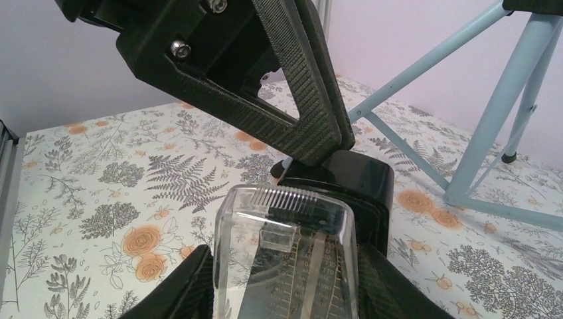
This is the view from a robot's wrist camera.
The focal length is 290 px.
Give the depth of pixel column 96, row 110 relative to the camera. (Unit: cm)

Close to 58.9 centimeters.

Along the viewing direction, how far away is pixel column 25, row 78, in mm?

Estimated at 503 millimeters.

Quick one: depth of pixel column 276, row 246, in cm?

7.7 centimeters, roughly.

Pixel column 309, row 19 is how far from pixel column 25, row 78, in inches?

Just about 24.3 inches.

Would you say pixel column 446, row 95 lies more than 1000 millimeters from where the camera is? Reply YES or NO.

NO

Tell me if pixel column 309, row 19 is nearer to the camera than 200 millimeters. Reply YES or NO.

YES

